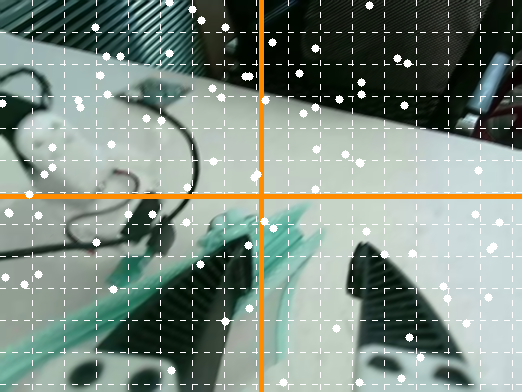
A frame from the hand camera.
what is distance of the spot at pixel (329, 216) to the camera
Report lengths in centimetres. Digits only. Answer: 30.5
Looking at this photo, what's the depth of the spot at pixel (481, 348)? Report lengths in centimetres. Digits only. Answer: 26.1
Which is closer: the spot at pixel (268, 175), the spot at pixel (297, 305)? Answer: spot at pixel (297, 305)
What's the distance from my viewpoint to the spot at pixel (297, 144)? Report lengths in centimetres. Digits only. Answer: 33.7
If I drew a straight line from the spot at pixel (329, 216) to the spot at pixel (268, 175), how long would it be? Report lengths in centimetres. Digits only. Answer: 6.4
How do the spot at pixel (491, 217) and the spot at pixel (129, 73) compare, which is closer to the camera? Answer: spot at pixel (491, 217)
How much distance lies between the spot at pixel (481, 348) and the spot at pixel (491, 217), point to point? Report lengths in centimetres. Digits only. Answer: 10.7
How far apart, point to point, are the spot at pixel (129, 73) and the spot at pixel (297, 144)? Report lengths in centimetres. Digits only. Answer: 18.5
